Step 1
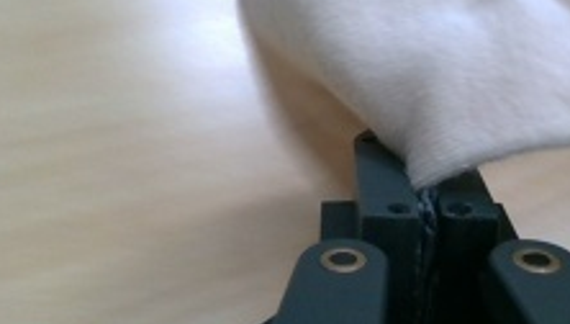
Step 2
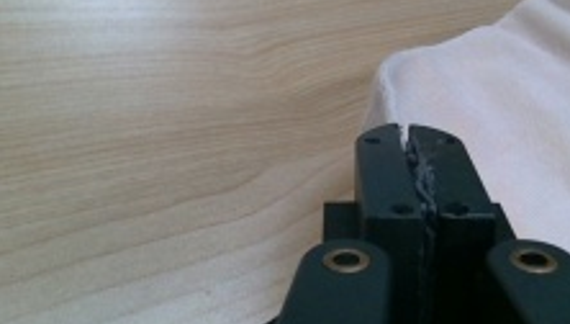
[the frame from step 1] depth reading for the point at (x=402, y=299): 8.3 cm.
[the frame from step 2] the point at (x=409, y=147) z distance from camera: 11.4 cm.
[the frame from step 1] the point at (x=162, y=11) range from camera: 28.1 cm.
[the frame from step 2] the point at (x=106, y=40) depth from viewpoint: 19.1 cm.
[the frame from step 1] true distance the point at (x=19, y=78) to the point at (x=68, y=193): 7.2 cm.
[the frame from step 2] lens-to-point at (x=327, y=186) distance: 17.6 cm.
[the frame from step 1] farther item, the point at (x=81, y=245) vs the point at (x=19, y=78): The point at (x=19, y=78).
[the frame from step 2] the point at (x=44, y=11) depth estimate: 19.2 cm.
